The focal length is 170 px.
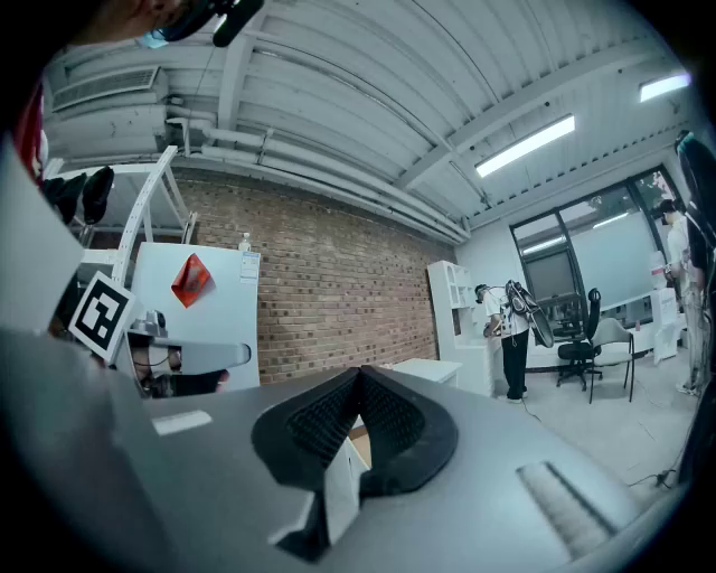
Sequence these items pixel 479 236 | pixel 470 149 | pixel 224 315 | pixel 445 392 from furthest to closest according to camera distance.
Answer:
pixel 479 236 → pixel 470 149 → pixel 224 315 → pixel 445 392

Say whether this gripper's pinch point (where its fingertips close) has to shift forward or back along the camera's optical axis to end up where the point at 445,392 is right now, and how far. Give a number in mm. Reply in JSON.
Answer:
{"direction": "back", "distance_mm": 35}

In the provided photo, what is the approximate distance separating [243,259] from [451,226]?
2.693 m

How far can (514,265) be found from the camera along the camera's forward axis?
218.5 cm

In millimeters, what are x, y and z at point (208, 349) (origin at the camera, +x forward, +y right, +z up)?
(123, -144, -62)

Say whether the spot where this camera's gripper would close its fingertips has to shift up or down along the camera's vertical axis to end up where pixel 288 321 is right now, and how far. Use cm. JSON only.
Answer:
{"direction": "down", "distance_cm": 22.0}

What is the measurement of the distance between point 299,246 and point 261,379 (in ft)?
3.499

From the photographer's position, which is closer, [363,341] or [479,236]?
[363,341]

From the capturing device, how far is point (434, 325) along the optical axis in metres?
2.173

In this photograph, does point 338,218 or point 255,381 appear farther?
point 338,218

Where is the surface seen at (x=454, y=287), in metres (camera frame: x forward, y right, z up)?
(2.112, 1.291, -0.027)

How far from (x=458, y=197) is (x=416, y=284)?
156.2cm

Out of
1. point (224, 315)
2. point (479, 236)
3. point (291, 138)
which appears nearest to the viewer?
point (224, 315)

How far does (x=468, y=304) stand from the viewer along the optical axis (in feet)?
7.637

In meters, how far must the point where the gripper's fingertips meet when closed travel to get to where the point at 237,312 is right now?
0.615

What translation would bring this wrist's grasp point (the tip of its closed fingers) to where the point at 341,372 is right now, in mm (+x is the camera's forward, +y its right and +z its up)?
(-5, -5, -3)

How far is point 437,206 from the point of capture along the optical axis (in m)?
2.445

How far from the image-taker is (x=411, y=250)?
7.391ft

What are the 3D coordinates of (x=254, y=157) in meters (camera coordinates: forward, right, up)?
(1.025, -0.839, 1.022)

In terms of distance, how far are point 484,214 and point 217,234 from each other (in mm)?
3743

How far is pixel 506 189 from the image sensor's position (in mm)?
1879

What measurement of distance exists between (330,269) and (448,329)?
62.90 inches

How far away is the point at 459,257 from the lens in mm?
3010

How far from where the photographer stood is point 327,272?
1.462 m

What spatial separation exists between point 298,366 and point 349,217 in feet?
4.992

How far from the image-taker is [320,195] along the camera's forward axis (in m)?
1.621
